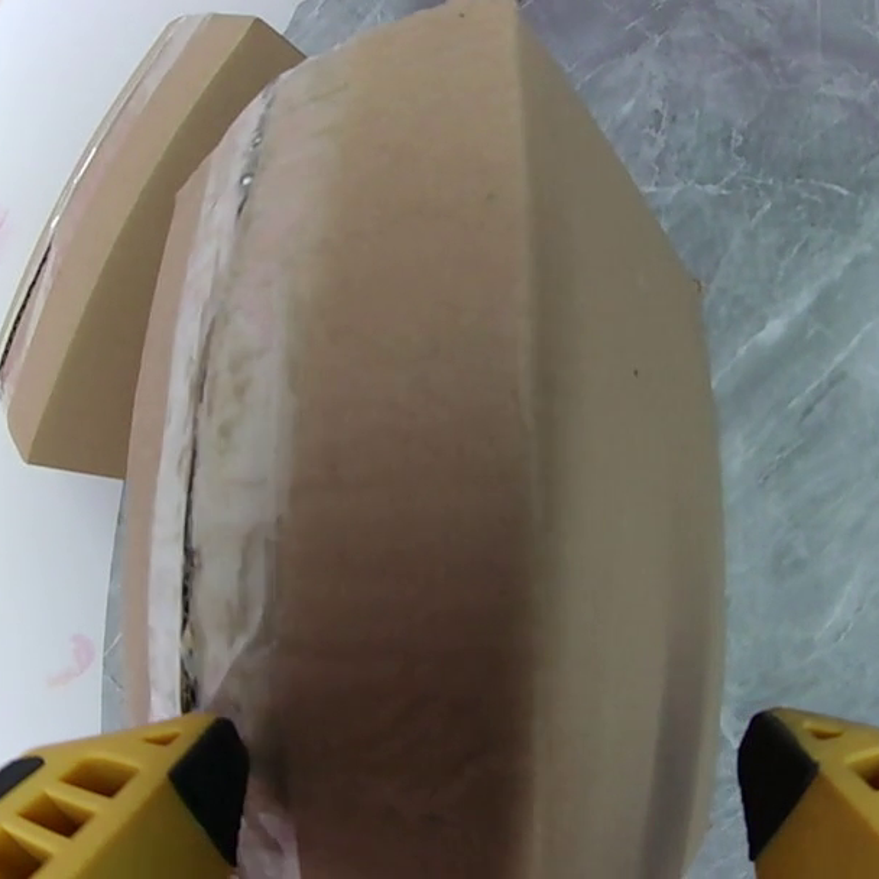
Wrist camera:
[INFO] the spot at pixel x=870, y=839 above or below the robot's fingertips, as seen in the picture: Below.
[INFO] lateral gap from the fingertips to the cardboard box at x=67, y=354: 19.5cm to the left.
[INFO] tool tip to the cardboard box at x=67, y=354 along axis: 15.5cm.
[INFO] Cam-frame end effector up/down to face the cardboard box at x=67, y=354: Up.
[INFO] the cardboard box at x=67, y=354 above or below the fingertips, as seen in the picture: Above.
